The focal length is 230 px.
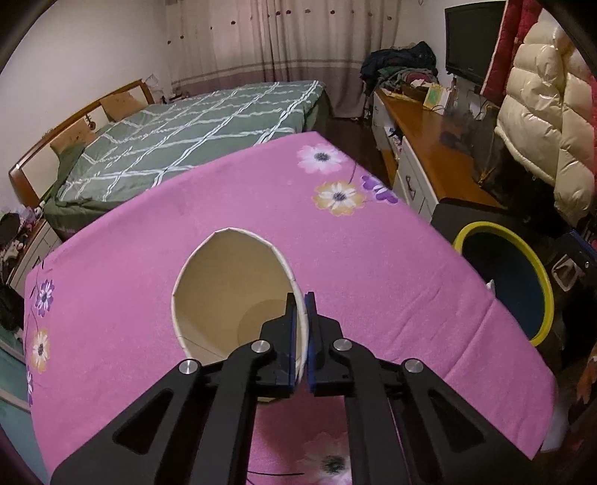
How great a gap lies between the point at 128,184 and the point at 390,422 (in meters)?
1.04

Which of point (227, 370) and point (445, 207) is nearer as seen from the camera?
point (227, 370)

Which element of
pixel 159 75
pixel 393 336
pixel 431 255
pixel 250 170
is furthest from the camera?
pixel 159 75

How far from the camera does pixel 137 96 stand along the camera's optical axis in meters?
1.75

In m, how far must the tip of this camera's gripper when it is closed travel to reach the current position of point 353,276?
0.09

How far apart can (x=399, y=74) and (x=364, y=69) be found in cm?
35.1

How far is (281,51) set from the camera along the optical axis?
6.483 feet

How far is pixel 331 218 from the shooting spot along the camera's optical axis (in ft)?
0.83

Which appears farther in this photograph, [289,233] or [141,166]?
[141,166]

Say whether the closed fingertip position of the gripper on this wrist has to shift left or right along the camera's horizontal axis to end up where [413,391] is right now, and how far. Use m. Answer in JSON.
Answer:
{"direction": "right", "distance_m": 0.037}

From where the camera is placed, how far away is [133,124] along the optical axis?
4.802ft

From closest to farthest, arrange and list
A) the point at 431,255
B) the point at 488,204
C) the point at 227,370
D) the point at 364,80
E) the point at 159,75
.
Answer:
the point at 227,370 < the point at 431,255 < the point at 488,204 < the point at 364,80 < the point at 159,75

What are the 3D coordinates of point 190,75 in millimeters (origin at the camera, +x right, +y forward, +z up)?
(-1421, 2212, 2292)

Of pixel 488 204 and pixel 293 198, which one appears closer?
pixel 293 198

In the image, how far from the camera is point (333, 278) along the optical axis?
8.02 inches

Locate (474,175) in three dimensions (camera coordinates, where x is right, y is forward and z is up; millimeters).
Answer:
(624, 598, 247)

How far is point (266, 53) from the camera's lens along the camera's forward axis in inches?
79.25

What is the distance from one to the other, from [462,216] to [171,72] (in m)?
3.61

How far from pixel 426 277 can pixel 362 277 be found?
0.07m

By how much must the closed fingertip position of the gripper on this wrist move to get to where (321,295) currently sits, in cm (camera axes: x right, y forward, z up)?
(2.2, 6.3, -0.8)

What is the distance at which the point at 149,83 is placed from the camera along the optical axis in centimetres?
186.8

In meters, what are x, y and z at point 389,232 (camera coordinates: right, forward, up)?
(0.101, 0.234, 0.014)

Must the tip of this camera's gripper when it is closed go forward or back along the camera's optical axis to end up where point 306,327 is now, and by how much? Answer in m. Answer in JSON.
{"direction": "back", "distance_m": 0.040}

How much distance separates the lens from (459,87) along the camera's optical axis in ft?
3.19

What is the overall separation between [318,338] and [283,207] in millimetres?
201

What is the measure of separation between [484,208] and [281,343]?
0.75 meters

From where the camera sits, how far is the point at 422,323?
167 millimetres
